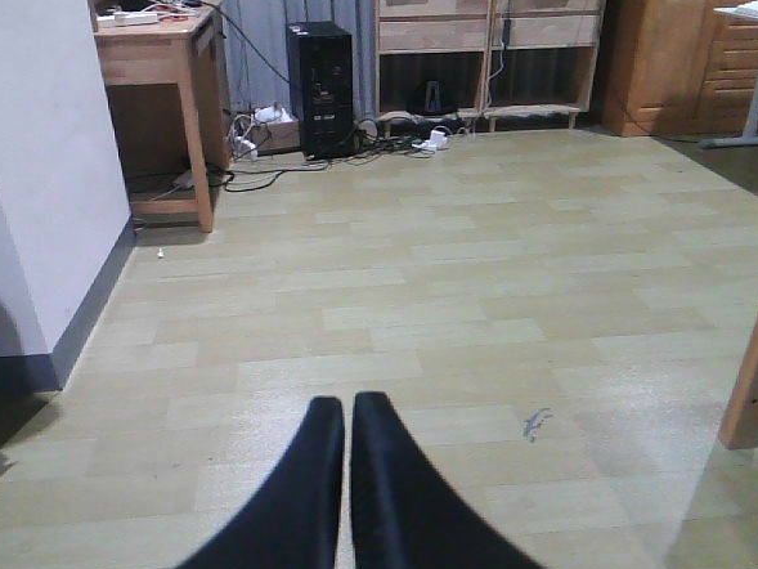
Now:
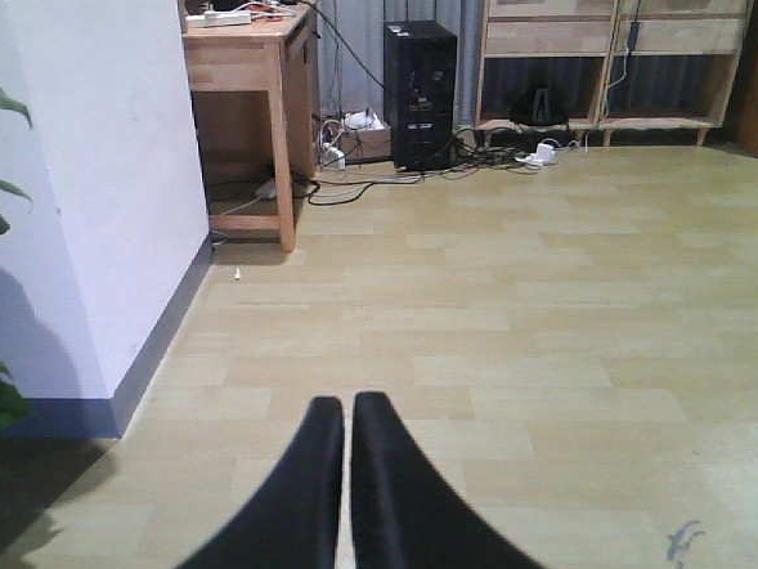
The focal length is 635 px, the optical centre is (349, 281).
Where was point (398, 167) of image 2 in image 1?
[307, 156]
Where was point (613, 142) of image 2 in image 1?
[497, 128]
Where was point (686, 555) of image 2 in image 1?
[538, 431]
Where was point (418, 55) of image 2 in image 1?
[318, 53]
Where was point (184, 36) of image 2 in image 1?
[96, 35]
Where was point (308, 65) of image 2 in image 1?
[215, 62]
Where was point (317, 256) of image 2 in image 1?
[234, 235]
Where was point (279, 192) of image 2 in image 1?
[195, 178]
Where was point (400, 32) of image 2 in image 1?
[300, 32]
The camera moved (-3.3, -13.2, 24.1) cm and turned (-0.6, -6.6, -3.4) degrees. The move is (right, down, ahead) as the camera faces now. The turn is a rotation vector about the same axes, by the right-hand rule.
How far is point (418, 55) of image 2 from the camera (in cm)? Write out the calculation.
Match in image 1: (318, 53)
Lens distortion: small
Corrected for the turn = (318, 53) rotated by (0.6, 6.6, 3.4) degrees = (405, 46)
Shift in x = 405 - 418 = -13 px
Pixels from centre = 405 - 349 = 56 px
Depth = (focal length * move right - pixels from centre * move ahead) / shift = (635 * (-3.3) - 56 * 24.1) / (-13) = (-2095.5 - 1349.6) / (-13) = -3445.1 / (-13) = 265.0 cm
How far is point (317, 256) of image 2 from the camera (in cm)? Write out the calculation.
Match in image 1: (234, 235)
Lens distortion: small
Corrected for the turn = (234, 235) rotated by (0.6, 6.6, 3.4) degrees = (311, 224)
Shift in y = 224 - 256 = -32 px
Pixels from centre = 224 - 281 = -57 px
Depth = (focal length * move down - pixels from centre * move ahead) / shift = (635 * (-13.2) - (-57) * 24.1) / (-32) = (-8382 - (-1373.7)) / (-32) = -7008.3 / (-32) = 219.0 cm
